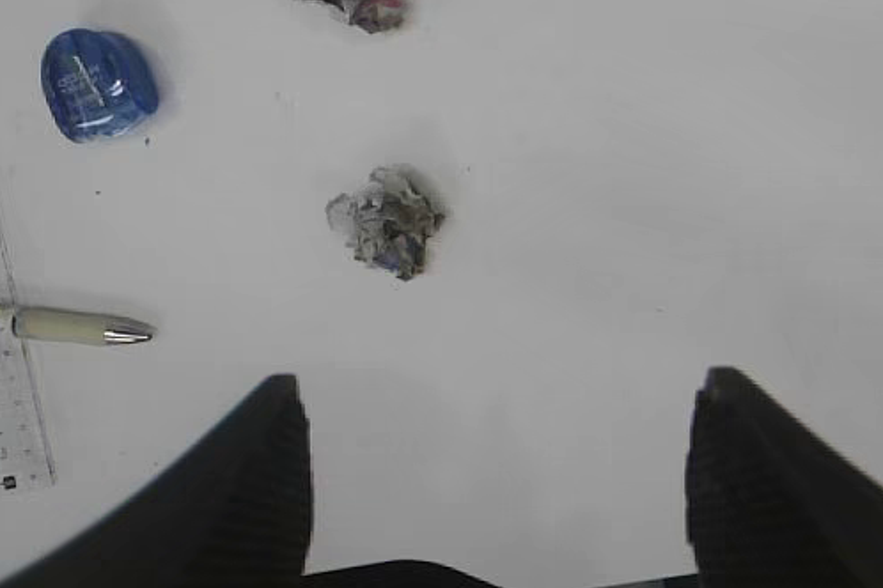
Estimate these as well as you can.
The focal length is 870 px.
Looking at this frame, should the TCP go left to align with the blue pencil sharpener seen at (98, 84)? Yes.
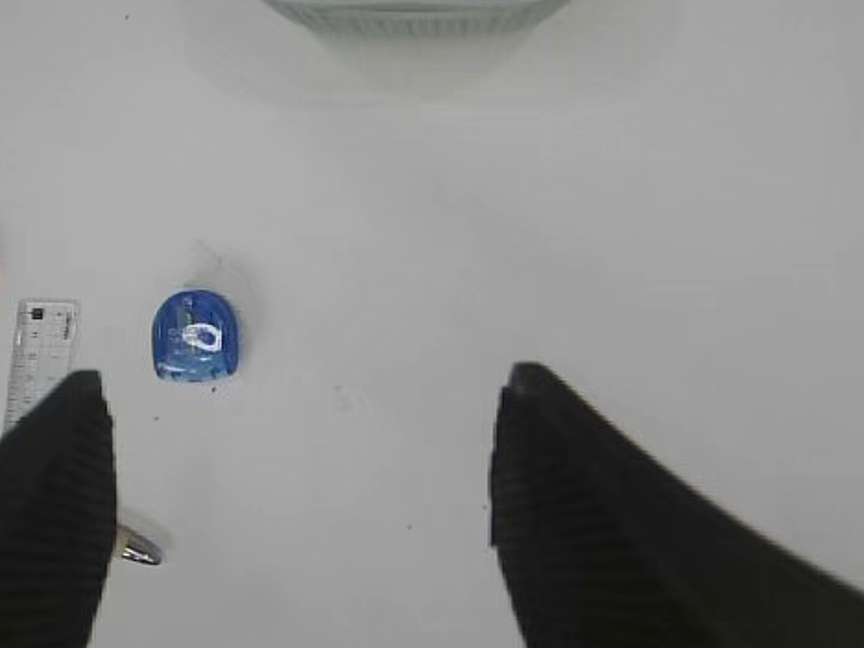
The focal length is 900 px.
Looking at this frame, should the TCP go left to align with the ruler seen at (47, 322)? Yes.
